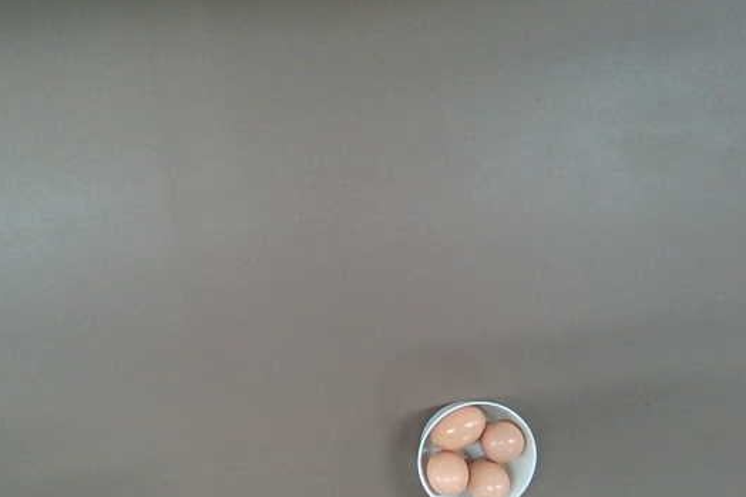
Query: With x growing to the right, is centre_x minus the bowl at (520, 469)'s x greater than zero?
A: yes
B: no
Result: B
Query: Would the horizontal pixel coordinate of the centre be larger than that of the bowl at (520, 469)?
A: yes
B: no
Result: B
